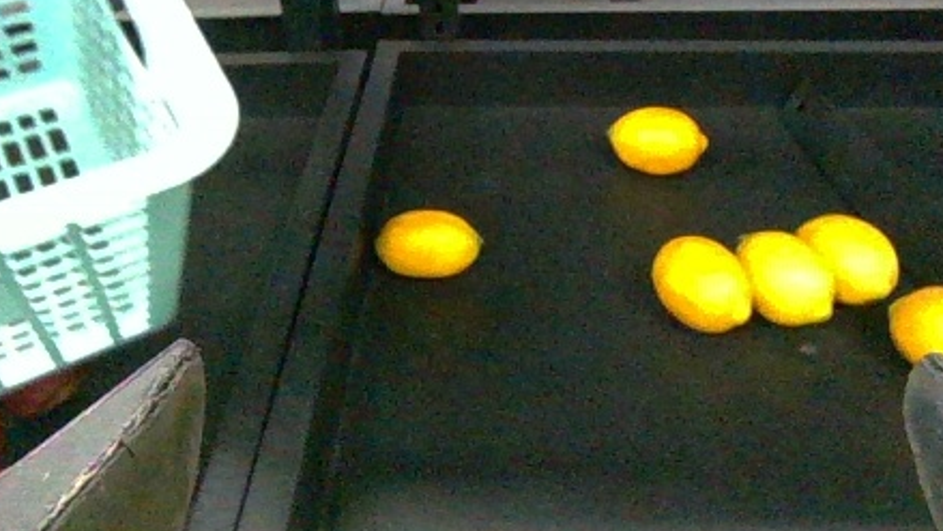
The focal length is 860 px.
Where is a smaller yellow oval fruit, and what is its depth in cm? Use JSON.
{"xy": [424, 241], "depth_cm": 71.0}
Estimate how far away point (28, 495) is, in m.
0.073
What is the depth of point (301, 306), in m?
0.603
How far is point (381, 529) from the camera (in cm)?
52.9
